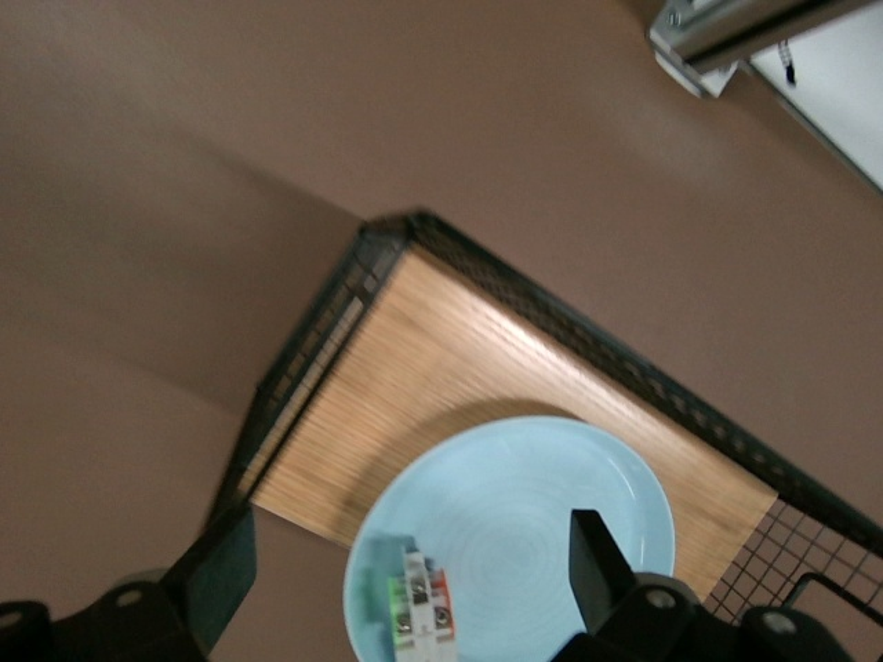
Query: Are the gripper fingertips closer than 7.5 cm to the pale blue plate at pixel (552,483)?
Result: No
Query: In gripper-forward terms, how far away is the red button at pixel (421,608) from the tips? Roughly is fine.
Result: 9 cm
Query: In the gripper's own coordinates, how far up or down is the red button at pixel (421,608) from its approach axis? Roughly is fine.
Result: Down 8 cm
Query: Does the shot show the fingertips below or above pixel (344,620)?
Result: Above
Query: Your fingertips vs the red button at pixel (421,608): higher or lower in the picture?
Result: Higher
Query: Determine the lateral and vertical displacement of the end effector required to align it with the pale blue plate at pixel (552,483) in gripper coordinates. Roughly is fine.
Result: Right 7 cm, then down 3 cm
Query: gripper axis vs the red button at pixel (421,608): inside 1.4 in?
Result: No
